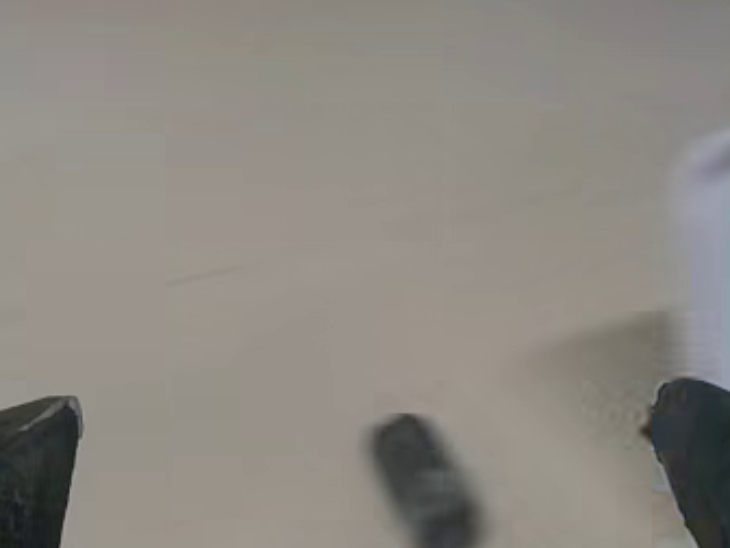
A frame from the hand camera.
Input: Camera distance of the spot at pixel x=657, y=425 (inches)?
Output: 4.2
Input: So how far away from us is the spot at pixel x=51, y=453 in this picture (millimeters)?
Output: 87
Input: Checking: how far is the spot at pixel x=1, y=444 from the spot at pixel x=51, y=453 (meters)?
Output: 0.013
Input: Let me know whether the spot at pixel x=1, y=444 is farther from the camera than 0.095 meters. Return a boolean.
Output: False
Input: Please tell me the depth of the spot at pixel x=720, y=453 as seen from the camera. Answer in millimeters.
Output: 89
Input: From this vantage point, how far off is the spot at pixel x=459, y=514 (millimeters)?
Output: 216
